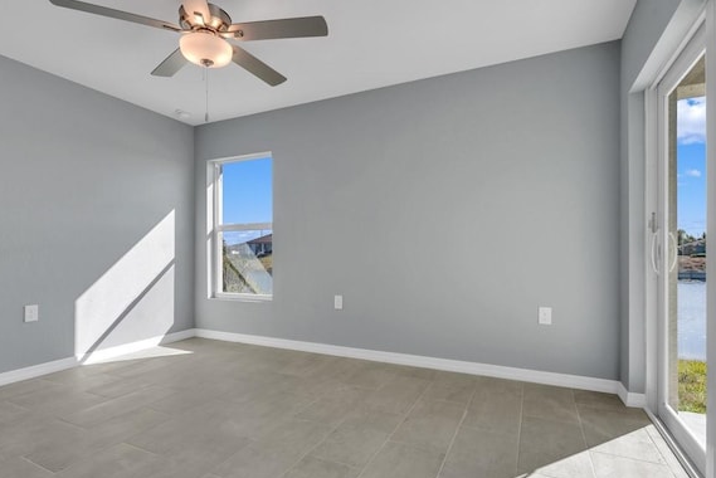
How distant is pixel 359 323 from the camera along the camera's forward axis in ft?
11.0

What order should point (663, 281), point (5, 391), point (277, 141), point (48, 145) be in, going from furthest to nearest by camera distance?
1. point (277, 141)
2. point (48, 145)
3. point (5, 391)
4. point (663, 281)

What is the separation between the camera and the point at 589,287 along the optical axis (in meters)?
2.60

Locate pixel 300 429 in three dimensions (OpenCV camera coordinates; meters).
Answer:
(-0.32, 1.05, 1.99)

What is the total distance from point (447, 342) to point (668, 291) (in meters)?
1.48

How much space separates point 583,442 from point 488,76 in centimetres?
255

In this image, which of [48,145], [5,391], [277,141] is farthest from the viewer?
[277,141]

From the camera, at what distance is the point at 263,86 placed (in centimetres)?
327

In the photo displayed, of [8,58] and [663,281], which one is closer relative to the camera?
[663,281]

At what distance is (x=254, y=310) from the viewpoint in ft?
12.7

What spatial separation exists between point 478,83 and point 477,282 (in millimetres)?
1579

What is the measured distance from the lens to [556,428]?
200cm

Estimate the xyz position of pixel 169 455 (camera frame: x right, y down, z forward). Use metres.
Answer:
(-0.90, 1.04, 1.72)

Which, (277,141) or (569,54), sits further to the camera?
(277,141)

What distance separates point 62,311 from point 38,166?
3.92 ft

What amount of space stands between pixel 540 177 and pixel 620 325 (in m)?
1.15

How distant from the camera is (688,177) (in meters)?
1.84

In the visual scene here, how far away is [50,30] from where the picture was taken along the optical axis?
7.95 feet

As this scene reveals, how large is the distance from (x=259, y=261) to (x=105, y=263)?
1.42m

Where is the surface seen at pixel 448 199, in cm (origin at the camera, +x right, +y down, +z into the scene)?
(75, -32, 304)

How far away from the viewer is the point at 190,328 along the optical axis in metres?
4.21

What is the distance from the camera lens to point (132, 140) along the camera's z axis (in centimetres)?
365

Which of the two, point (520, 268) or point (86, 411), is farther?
point (520, 268)
